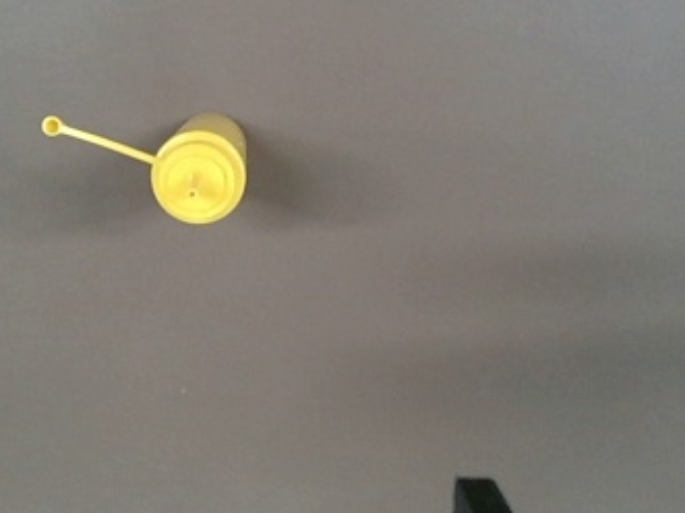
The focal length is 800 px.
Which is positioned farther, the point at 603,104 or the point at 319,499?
the point at 319,499

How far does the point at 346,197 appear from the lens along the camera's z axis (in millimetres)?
548

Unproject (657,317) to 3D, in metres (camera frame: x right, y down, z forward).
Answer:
(0.223, 0.042, 0.591)

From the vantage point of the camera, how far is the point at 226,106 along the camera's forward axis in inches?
20.66

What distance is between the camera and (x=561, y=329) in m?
0.586

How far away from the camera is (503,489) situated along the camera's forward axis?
24.11 inches

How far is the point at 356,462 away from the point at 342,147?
230 mm

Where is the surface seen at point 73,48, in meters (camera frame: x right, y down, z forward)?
(-0.176, -0.136, 0.505)

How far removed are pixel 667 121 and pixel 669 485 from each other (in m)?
0.272

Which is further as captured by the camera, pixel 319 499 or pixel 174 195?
pixel 319 499

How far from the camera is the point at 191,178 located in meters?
0.385

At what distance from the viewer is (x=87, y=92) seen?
1.682ft

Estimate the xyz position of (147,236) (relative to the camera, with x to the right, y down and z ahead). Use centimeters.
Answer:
(-13.3, -1.4, 54.0)

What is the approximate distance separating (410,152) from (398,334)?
129 millimetres

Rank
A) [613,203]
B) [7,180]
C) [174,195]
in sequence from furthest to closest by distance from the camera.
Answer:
[613,203]
[7,180]
[174,195]

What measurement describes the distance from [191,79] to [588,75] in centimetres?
26.6

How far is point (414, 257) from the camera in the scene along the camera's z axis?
1.846 feet

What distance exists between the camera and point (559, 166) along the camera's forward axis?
0.558 meters

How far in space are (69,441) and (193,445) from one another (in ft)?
0.292

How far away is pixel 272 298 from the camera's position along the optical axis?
22.02 inches

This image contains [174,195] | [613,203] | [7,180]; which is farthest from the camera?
[613,203]

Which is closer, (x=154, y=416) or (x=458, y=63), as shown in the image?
(x=458, y=63)

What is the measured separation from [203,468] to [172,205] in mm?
264
